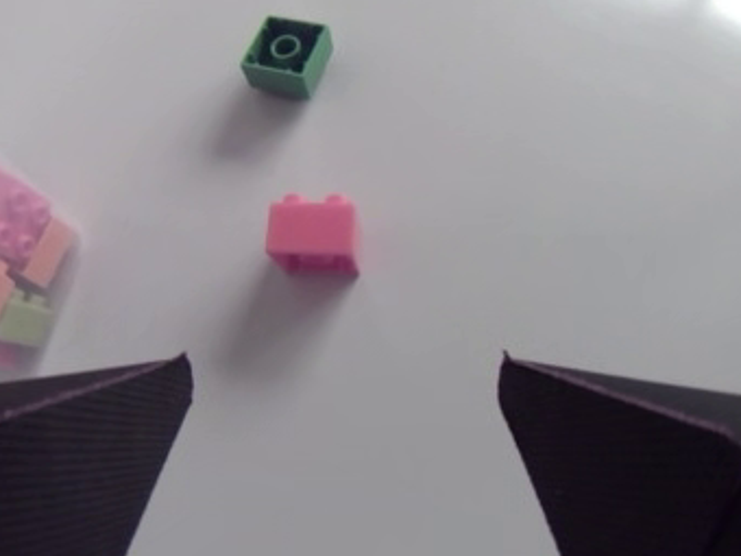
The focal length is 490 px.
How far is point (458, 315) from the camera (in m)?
0.190
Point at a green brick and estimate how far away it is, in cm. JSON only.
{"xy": [288, 51], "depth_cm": 21.8}
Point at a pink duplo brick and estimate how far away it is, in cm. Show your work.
Location: (312, 227)
Edges: (269, 234), (356, 234)
Size in the image = 356 - 269 = 87 px
Actual size ≈ 3.1 cm
Distance = focal length × actual size / size in the image = 490 × 3.1 / 87 = 17.5 cm
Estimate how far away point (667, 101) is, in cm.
20.5
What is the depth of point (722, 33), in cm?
21.3
